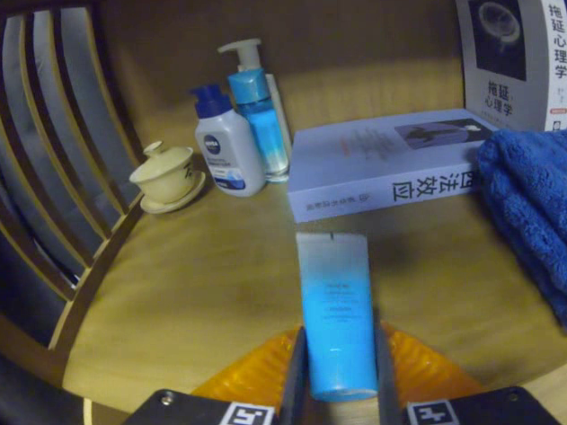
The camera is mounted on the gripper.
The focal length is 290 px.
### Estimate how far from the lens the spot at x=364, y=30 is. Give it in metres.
0.271 m

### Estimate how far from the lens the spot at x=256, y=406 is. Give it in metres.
0.067 m

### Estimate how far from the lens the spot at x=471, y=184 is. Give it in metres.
0.214 m

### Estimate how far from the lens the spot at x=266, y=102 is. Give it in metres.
0.273 m

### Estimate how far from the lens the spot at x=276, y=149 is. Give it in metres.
0.308 m

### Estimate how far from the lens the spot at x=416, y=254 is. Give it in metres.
0.182 m

